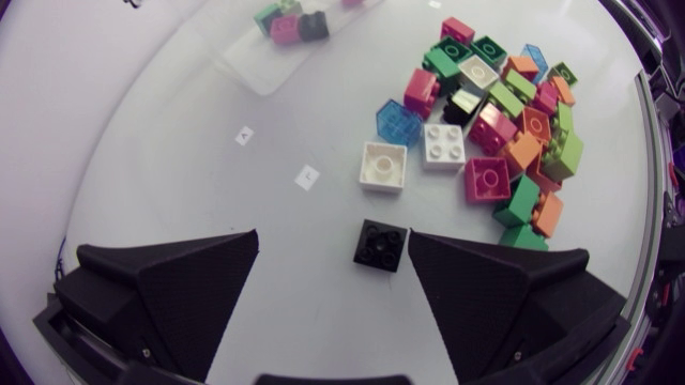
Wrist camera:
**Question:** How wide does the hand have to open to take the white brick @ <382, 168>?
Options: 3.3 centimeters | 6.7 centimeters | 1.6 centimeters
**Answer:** 3.3 centimeters

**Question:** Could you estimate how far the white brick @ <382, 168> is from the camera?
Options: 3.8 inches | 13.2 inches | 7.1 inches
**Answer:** 7.1 inches

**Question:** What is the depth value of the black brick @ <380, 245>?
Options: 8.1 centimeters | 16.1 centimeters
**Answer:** 16.1 centimeters

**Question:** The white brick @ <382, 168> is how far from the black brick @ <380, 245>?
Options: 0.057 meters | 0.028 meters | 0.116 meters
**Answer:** 0.057 meters

